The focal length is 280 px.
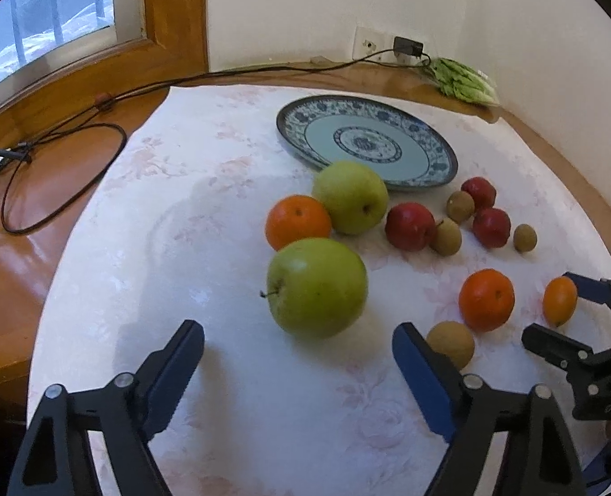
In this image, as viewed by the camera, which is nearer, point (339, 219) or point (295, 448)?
point (295, 448)

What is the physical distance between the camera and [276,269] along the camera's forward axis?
115 mm

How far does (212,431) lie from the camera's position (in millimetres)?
94

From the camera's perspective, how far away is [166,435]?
89 mm

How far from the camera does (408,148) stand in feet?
0.82

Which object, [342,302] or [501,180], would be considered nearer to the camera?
[342,302]

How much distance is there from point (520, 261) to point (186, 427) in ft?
0.83

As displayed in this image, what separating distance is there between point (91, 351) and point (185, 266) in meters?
0.07

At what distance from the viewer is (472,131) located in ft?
1.09

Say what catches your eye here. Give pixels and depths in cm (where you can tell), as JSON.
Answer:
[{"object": "black cable", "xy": [82, 193]}, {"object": "blue patterned plate", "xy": [366, 142], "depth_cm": 24.6}, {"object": "big green apple", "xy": [317, 287], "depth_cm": 10.5}]

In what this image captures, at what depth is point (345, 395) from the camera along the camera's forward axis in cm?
11.1

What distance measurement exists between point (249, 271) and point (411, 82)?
0.56 meters

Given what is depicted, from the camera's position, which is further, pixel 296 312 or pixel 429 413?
pixel 296 312

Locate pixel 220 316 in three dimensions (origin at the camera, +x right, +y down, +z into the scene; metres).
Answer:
(-0.042, 0.034, 0.129)

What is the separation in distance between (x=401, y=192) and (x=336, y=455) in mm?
185

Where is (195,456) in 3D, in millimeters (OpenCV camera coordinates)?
(-46, 89, 86)

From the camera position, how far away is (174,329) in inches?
4.77

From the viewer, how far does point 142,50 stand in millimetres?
298
